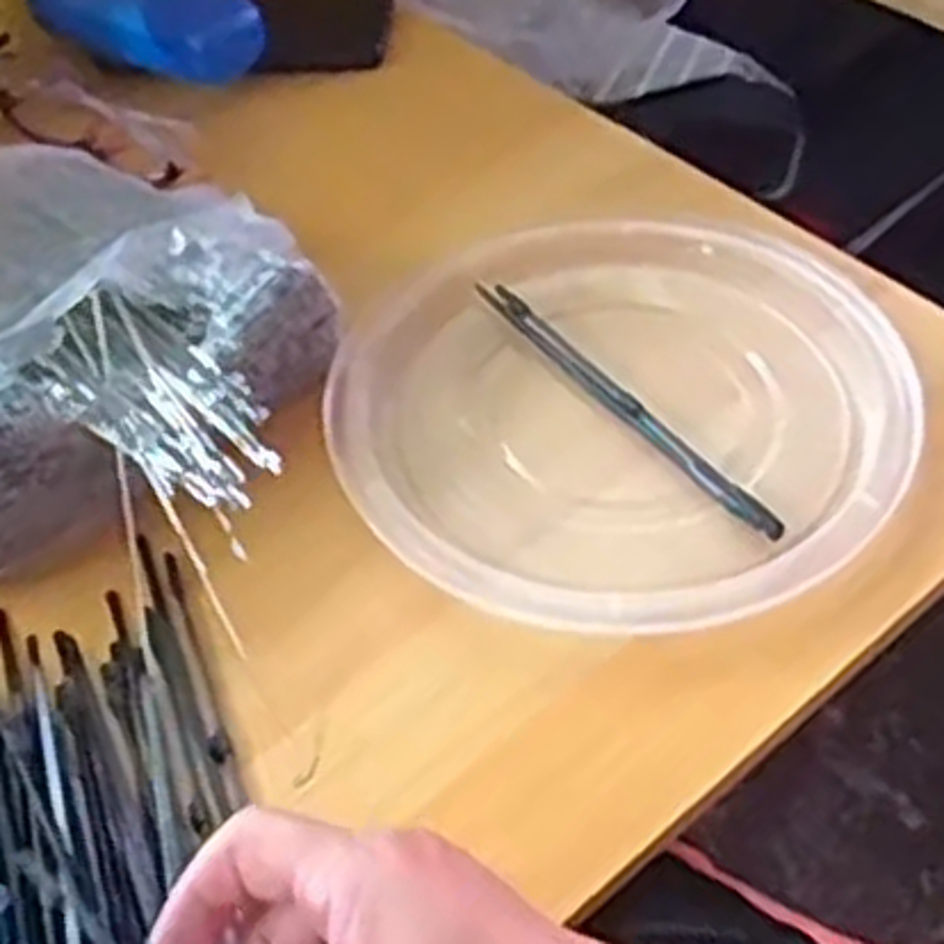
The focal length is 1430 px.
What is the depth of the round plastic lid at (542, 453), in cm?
58.9
